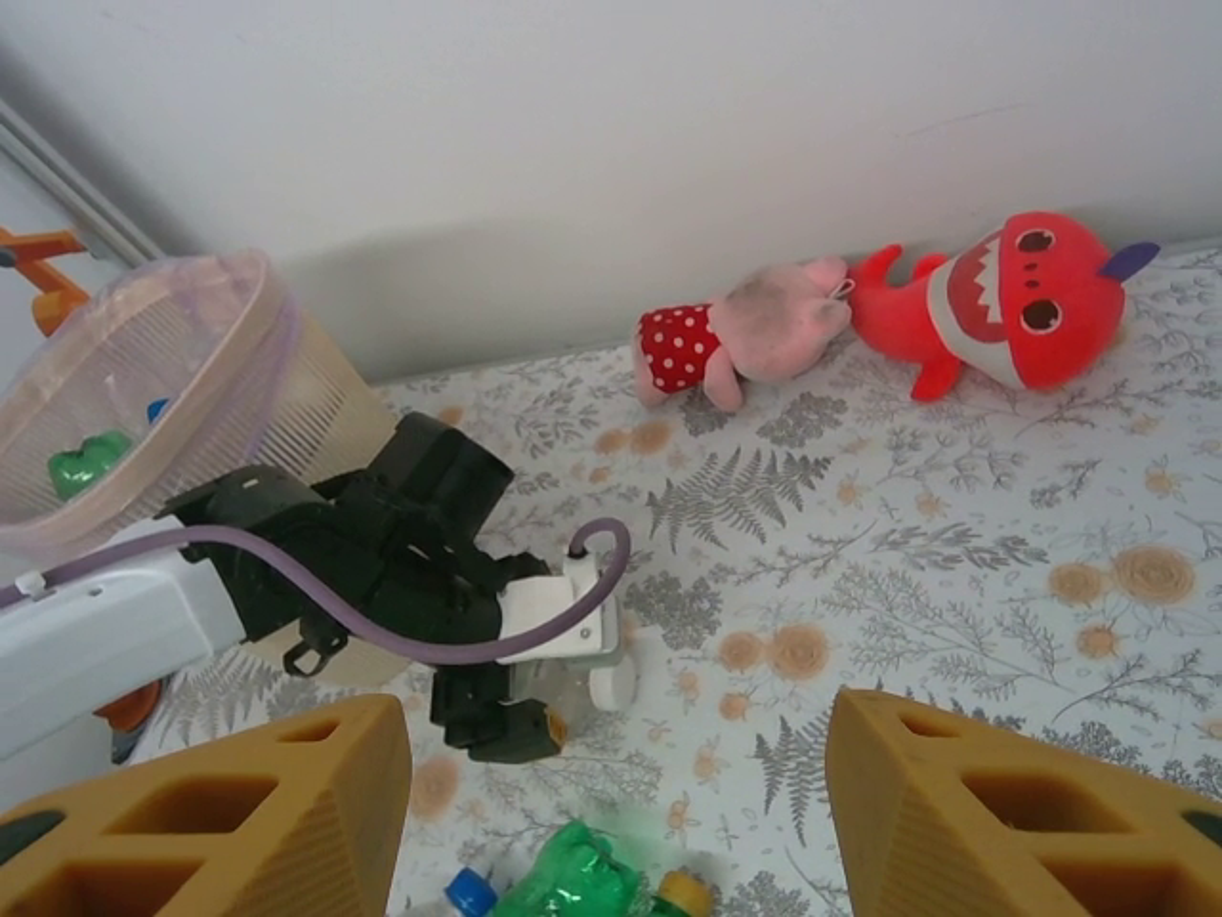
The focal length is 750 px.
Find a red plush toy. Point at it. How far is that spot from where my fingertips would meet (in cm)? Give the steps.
Where the fingertips would meet: at (617, 731), depth ≈ 9.4 cm
Red plush toy: at (1024, 310), depth ≈ 50.2 cm
Ahead = object depth - fingertip depth = 50.2 - 9.4 = 40.8 cm
Right of the fingertips ≈ 27.6 cm
Down from the fingertips ≈ -13.2 cm
Straight-line distance = sqrt(ahead^2 + right^2 + down^2) = sqrt(40.8^2 + 27.6^2 + (-13.2)^2) = 51.0 cm
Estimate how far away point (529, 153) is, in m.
0.676
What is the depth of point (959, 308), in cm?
53.3
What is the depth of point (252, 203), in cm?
81.3
